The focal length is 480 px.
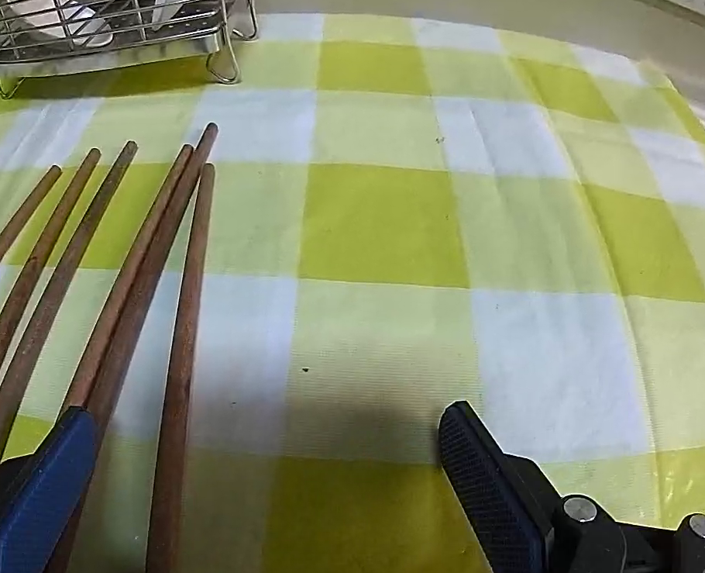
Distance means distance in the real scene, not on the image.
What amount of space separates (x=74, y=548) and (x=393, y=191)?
16.1 centimetres

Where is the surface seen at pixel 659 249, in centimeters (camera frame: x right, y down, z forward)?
(13.3, -1.5, 17.3)

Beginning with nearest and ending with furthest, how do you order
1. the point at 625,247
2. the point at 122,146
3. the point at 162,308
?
the point at 162,308 → the point at 625,247 → the point at 122,146

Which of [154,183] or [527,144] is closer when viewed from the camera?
[154,183]

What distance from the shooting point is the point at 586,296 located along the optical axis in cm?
15.7

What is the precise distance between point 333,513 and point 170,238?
0.354ft

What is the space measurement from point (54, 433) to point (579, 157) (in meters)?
0.23

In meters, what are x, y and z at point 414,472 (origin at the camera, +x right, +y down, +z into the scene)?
(0.018, 0.049, 0.120)

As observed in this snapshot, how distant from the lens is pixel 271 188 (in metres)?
0.18

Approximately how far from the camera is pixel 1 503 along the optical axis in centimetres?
6.2

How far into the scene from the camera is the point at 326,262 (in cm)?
15.8

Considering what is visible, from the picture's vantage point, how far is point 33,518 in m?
0.07

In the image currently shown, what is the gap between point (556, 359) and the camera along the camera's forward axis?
0.465 feet

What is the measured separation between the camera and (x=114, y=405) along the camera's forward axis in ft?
0.40

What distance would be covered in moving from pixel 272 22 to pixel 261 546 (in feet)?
0.94

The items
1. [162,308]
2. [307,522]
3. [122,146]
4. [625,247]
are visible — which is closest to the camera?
[307,522]

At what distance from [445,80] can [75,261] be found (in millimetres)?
198

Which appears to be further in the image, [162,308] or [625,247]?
[625,247]

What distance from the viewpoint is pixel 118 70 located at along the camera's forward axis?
23.6 centimetres

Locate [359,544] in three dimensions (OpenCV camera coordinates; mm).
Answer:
(4, 64, 108)

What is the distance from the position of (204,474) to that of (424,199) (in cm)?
12.3

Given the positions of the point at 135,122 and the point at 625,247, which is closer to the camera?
the point at 625,247

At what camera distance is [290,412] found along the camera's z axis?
0.13 metres
